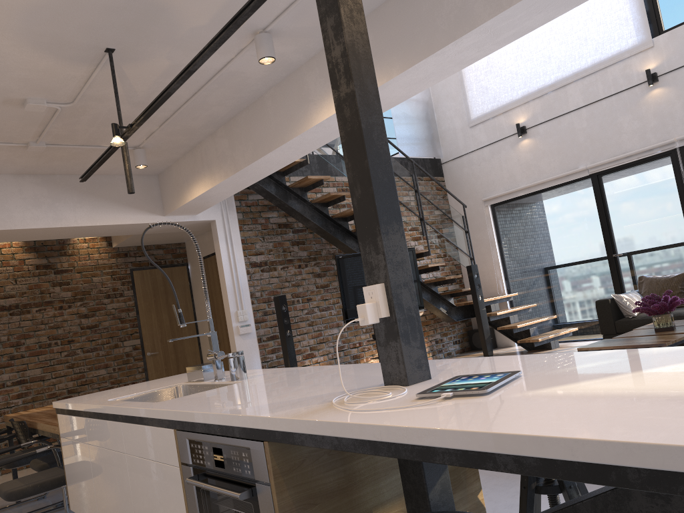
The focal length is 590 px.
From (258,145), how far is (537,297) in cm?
497

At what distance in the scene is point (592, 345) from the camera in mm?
4452

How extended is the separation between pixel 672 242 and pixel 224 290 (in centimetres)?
508

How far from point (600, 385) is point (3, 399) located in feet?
22.9

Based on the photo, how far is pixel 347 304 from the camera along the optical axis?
20.7ft

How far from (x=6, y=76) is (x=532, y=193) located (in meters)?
6.37

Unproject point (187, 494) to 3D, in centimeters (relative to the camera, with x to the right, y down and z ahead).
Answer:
(-53, 79, 204)

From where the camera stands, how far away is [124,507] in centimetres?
260

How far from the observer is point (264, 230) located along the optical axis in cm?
694

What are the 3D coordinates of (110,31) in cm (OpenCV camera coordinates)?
(-127, -129, 325)

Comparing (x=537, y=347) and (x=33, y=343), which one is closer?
(x=33, y=343)

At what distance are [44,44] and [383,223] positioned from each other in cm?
261

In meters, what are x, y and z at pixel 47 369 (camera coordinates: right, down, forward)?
(-3.43, 1.20, 6.90)

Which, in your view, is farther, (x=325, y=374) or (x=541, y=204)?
(x=541, y=204)

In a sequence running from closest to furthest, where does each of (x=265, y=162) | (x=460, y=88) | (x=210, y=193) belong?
(x=265, y=162) → (x=210, y=193) → (x=460, y=88)

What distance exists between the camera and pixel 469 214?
878cm

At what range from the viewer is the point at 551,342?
7.33m

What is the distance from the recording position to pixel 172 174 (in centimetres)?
596

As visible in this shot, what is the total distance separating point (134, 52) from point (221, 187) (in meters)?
1.94

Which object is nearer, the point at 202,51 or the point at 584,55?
the point at 202,51

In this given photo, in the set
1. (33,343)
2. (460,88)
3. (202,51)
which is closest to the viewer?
(202,51)

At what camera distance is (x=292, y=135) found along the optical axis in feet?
14.1

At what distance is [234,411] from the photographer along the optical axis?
1748 millimetres
